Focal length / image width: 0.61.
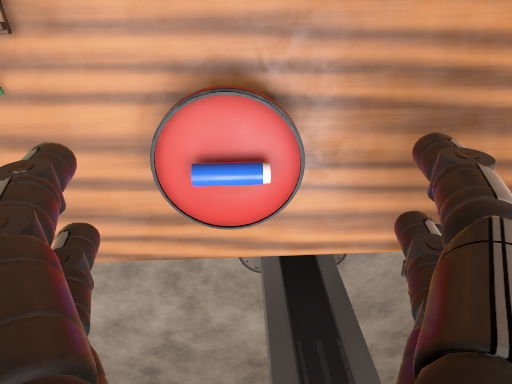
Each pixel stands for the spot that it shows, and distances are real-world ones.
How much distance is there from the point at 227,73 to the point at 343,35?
0.139 m

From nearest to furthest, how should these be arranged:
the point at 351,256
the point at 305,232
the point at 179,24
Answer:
the point at 179,24 < the point at 305,232 < the point at 351,256

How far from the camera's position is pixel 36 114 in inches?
15.58

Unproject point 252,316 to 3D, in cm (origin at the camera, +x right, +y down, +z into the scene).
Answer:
(-2.0, 72.8, 187.1)

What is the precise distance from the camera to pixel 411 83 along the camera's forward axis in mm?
394

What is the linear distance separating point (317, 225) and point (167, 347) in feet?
6.105

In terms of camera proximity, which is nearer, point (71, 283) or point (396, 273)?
point (71, 283)

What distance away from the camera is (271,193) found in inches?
15.49

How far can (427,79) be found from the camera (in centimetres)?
39.2

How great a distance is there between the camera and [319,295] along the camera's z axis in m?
1.046

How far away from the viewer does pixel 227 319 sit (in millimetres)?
1876

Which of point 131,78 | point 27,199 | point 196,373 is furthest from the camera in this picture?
point 196,373

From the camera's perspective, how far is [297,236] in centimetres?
50.7

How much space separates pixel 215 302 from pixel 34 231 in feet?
6.038

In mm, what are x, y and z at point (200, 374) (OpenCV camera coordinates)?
(-372, 1222, 2144)

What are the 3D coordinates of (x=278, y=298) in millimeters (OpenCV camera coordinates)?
(73, 345, 1037)

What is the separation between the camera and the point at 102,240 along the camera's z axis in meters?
0.497

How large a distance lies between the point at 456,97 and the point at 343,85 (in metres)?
0.147

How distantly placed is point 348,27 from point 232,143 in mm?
185

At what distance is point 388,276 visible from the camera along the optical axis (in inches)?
68.82

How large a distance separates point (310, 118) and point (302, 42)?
0.297 ft

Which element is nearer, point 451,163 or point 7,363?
point 7,363

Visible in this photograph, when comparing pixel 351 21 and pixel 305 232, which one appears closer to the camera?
pixel 351 21
